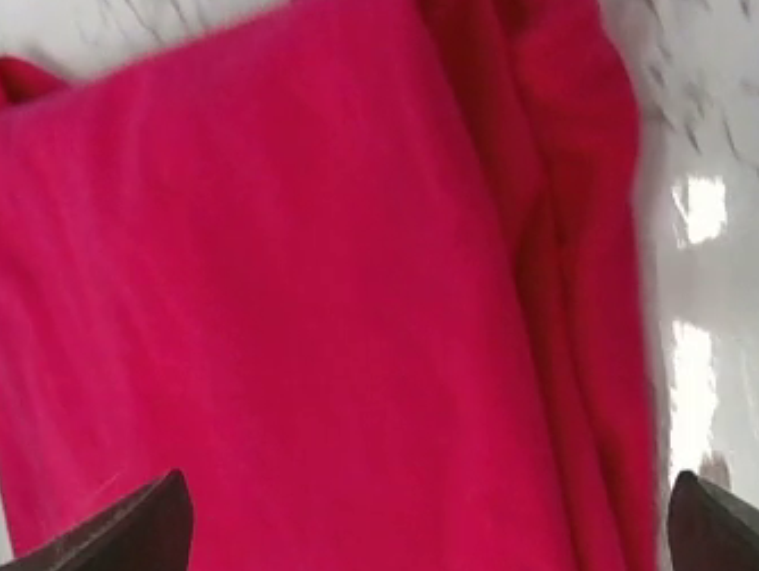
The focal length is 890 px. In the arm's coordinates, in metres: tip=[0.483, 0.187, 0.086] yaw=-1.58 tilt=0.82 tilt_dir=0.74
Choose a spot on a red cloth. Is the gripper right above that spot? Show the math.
Red cloth: at (303, 260)
Spot straight below the gripper: (574, 415)
Error right in the picture ~ -0.063 m
Error up in the picture ~ 0.029 m
Picture right, in the arm's axes = (cos(yaw), sin(yaw)) = (cos(-1.58), sin(-1.58)) = (-0.009, -1.000)
Picture up, in the arm's axes = (-sin(yaw), cos(yaw)) = (1.000, -0.009)
Move = error right * picture right + error up * picture up = -0.063 * (-0.009, -1.000) + 0.029 * (1.000, -0.009) = (0.030, 0.063) m
New position = tip + move = (0.483, 0.187) + (0.030, 0.063) = (0.513, 0.250) m
Distance to move = sqrt(0.030**2 + 0.063**2) = 0.070 m
Lined up (within 0.02 m)? 0.070 >= 0.02, so no
